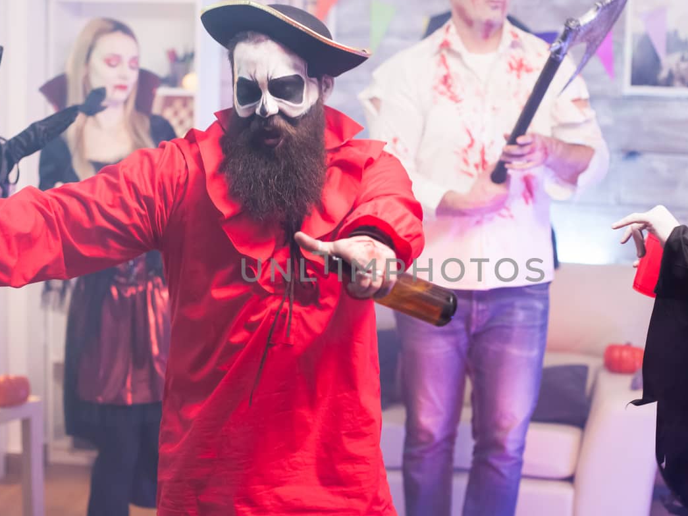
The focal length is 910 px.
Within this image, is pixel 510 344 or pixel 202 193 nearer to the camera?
pixel 202 193

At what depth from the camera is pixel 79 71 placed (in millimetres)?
3077

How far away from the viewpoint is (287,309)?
5.21 feet

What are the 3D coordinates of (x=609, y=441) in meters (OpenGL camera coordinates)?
(0.80, -0.55, -2.68)

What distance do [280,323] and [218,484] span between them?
0.30 m

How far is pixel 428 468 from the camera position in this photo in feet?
8.76

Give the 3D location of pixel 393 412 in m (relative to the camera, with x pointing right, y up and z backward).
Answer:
(0.16, -0.50, -2.90)

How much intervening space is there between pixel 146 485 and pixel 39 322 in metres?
0.71

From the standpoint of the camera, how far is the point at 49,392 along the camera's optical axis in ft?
11.1

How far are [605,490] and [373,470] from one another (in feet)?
4.46

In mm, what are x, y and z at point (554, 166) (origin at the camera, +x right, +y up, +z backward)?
(619, 271, -2652)

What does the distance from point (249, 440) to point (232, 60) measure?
706mm

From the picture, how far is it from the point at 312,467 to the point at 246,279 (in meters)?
0.35

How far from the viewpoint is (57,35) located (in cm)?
327

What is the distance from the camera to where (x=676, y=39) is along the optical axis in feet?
9.27

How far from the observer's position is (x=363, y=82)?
118 inches

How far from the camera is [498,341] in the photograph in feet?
8.50

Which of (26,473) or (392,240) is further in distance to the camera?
(26,473)

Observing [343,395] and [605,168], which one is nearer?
[343,395]

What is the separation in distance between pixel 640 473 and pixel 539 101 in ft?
3.74

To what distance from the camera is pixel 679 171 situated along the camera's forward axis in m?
2.90
